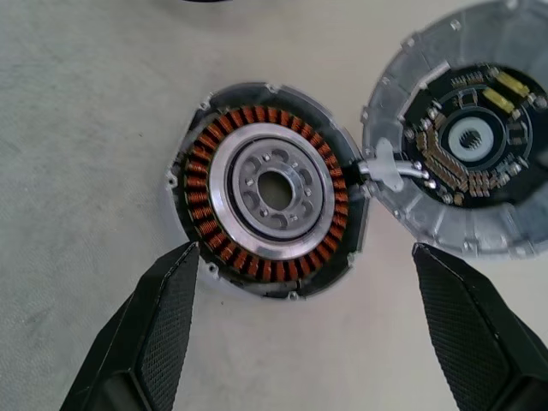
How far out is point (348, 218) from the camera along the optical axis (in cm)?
16.0

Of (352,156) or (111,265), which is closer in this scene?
(111,265)

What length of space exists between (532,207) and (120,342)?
146 mm

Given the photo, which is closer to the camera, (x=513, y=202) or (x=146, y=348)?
(x=146, y=348)

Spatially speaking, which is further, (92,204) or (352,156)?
(352,156)

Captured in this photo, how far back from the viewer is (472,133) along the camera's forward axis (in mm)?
139

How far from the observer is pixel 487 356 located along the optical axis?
0.066 metres

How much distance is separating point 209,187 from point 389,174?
0.259ft

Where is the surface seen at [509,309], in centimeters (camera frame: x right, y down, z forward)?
(5.1, 2.2, 7.2)

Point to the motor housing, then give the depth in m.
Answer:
(266,224), 0.143 m

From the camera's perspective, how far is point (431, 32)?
0.135 m

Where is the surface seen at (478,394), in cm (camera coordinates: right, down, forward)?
(4.3, 3.9, 6.9)

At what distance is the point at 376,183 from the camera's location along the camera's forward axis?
156 millimetres

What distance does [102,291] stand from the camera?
122mm

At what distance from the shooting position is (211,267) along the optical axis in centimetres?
13.1

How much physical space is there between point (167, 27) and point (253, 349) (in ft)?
0.495

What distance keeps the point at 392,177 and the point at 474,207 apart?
0.113 ft

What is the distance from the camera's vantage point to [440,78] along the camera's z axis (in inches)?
5.48
